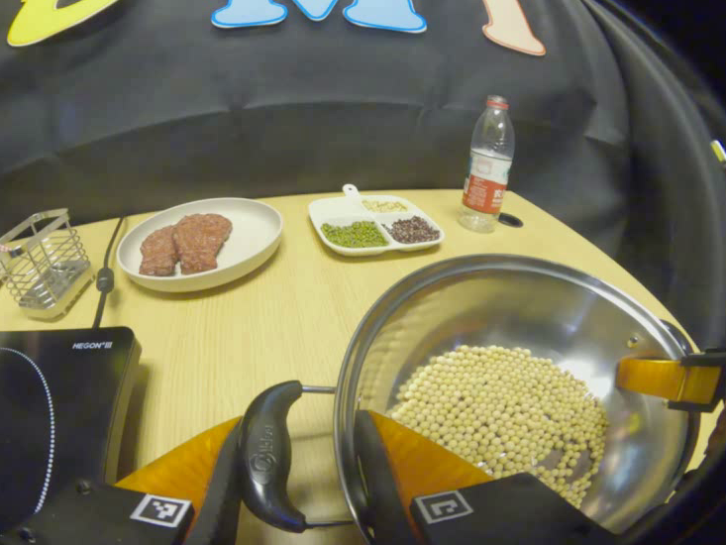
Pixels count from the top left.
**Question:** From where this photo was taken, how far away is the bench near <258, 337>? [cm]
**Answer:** 24.7 cm.

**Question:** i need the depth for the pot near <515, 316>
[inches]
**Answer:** 9.2 in.

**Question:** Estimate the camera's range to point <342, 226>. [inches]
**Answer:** 15.5 in.

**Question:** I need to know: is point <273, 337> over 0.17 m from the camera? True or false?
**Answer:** True.

